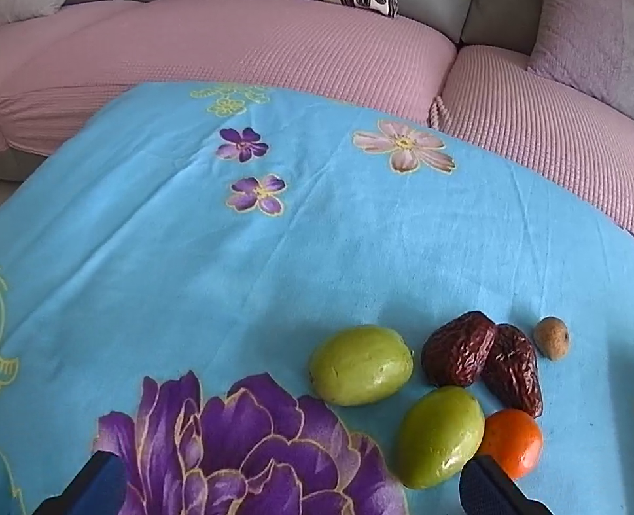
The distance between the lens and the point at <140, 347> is 19 cm.
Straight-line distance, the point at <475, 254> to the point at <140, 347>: 22 cm.
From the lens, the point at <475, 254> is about 26 cm away.
